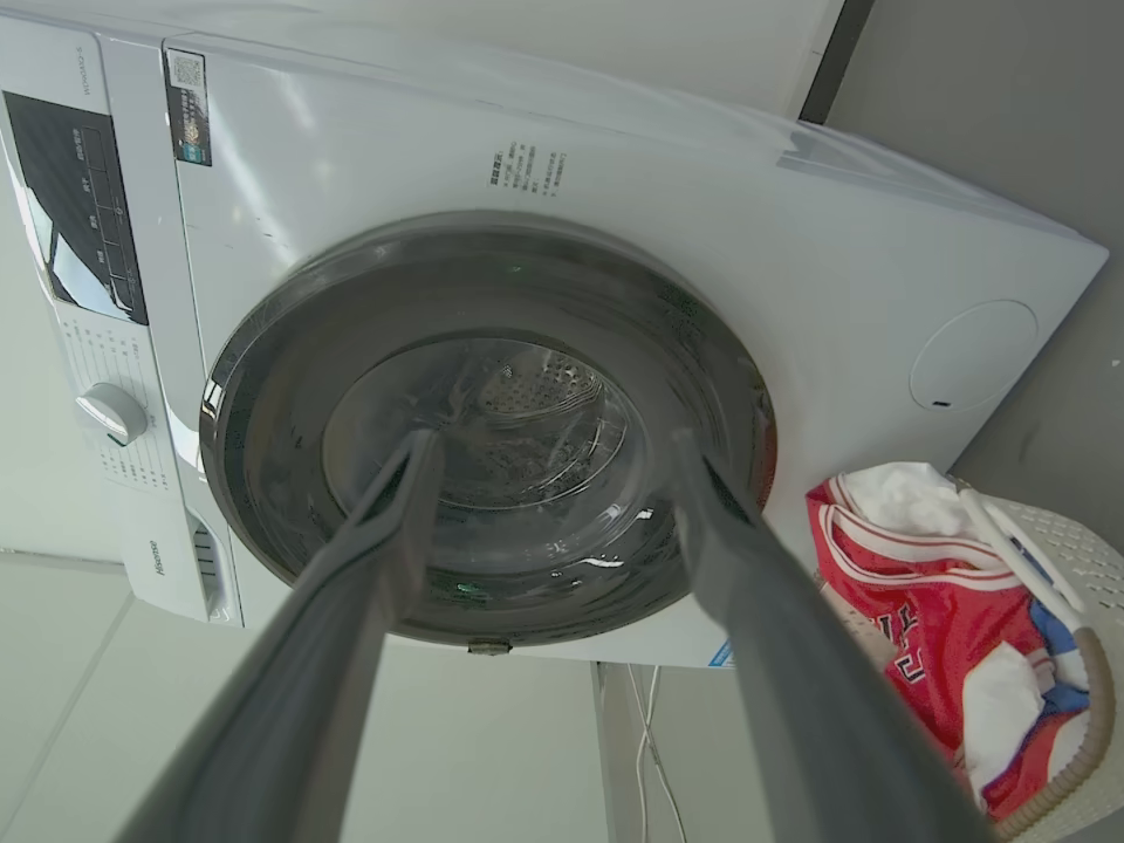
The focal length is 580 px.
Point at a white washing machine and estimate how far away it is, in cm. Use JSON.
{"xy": [386, 232], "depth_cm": 37.3}
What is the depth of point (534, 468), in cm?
60.0
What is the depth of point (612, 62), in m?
0.86
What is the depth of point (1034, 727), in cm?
39.8
